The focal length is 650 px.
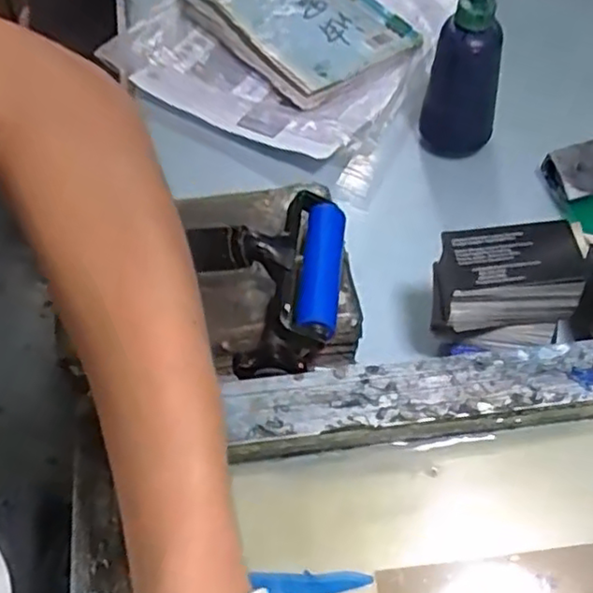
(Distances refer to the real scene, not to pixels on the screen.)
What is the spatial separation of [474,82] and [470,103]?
20 millimetres

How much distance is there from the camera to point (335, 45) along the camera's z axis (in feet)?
2.346

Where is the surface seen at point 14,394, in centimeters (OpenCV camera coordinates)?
(-58.9, 22.3, 144.0)

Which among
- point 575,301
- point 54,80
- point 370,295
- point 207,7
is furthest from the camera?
point 207,7

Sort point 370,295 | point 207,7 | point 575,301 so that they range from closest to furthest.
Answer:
point 575,301, point 370,295, point 207,7

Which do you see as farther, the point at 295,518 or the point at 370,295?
the point at 370,295

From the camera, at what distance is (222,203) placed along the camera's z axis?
0.528 meters

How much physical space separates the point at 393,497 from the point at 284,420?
0.240ft

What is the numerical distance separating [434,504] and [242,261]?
21.1 centimetres

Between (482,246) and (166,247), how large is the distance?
235mm

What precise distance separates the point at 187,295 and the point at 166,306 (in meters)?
0.013

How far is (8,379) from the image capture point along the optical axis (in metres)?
1.465

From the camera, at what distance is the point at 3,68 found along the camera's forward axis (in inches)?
12.48

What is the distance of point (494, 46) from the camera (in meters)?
0.562

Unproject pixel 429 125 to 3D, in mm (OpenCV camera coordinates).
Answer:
(129, -152, 643)

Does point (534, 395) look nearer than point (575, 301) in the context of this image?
Yes

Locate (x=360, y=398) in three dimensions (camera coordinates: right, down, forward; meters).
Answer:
(0.036, 0.057, 0.346)

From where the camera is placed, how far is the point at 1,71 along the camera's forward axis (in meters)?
0.316

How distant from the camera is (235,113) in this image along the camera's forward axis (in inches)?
25.99

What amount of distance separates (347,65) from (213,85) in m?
0.132

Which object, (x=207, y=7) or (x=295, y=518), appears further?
(x=207, y=7)

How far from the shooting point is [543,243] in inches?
17.47

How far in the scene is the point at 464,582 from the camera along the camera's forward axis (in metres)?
0.304
